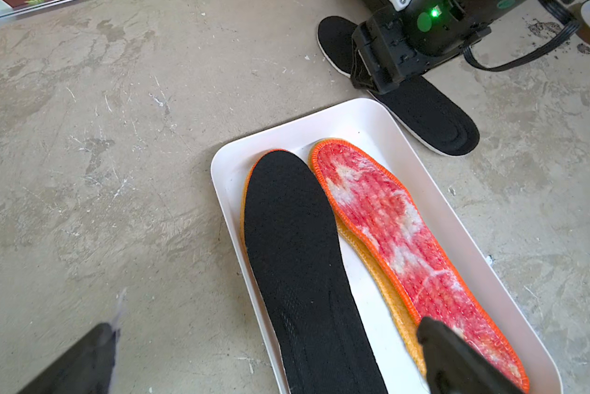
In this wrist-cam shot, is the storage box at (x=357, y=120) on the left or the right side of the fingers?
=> right
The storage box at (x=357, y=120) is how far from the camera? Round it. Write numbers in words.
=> thirty-five centimetres
